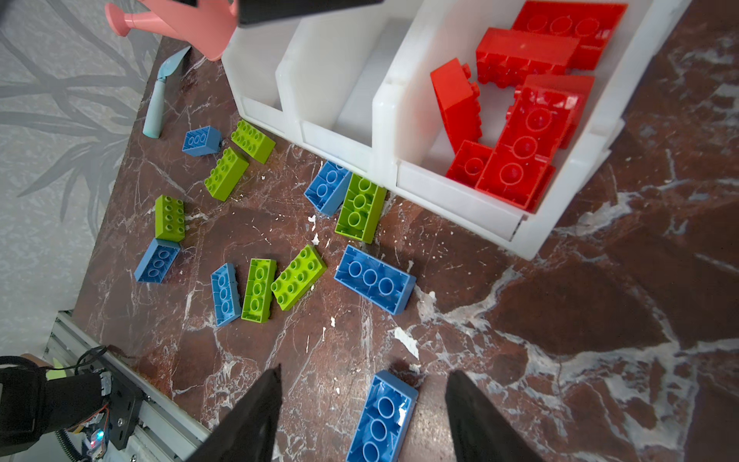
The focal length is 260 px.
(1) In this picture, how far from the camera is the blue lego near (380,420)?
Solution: It's roughly 0.19 m from the lens.
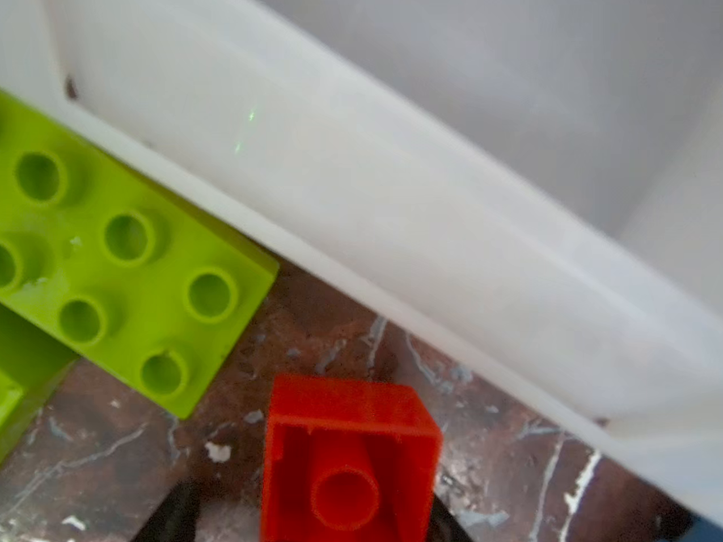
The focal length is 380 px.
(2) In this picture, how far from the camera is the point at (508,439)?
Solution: It's roughly 0.10 m from the lens.
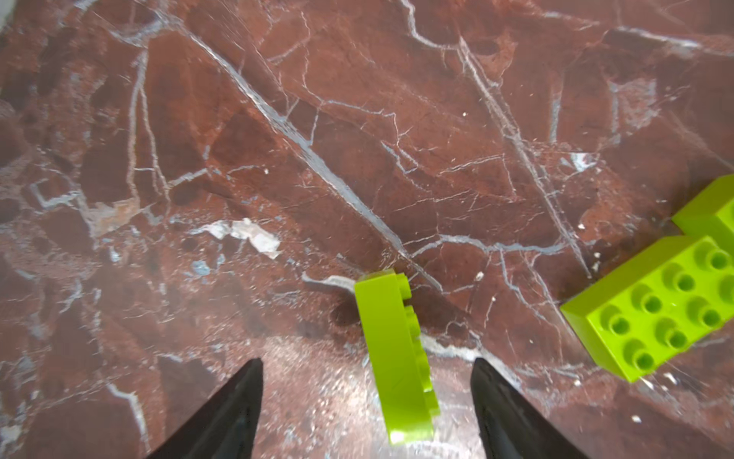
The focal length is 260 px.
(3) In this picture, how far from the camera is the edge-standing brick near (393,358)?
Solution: It's roughly 0.11 m from the lens.
